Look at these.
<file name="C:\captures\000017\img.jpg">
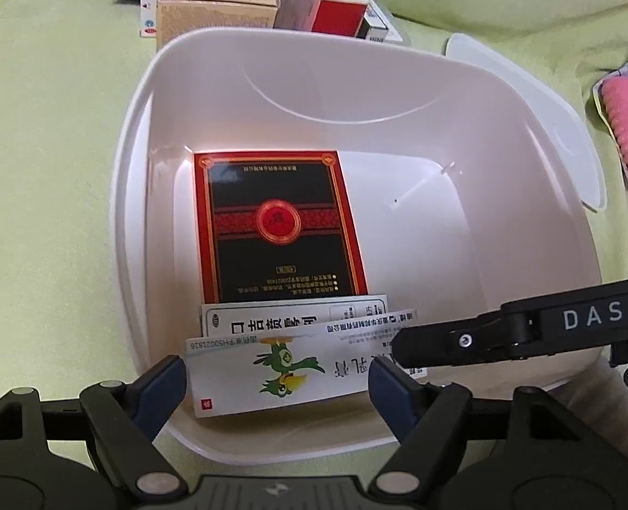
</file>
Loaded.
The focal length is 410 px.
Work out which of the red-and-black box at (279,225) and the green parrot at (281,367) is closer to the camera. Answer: the green parrot
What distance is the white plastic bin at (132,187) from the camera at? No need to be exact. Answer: approximately 172 mm
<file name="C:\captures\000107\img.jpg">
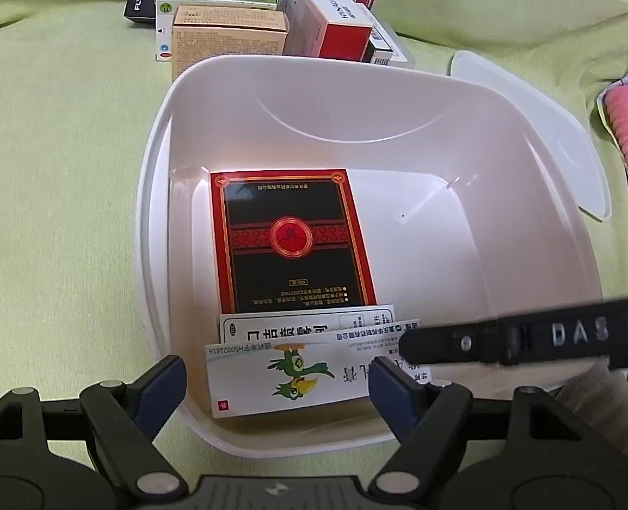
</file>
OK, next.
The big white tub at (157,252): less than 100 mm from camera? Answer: no
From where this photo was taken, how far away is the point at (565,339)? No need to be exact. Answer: approximately 113 mm
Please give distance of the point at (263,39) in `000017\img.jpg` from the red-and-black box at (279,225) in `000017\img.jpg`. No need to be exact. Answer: approximately 126 mm
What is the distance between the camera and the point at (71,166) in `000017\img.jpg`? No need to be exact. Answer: approximately 286 mm
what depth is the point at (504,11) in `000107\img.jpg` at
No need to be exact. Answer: approximately 462 mm
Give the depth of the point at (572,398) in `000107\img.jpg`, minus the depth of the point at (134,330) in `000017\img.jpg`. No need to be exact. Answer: 149 mm
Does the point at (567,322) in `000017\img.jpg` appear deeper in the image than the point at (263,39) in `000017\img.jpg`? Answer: no
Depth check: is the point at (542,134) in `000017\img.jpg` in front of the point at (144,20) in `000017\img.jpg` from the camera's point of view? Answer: yes
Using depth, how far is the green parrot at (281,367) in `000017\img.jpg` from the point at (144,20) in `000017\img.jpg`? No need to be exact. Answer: approximately 358 mm
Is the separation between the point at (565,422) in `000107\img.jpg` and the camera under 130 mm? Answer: yes
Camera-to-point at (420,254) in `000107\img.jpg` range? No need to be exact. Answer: approximately 340 mm
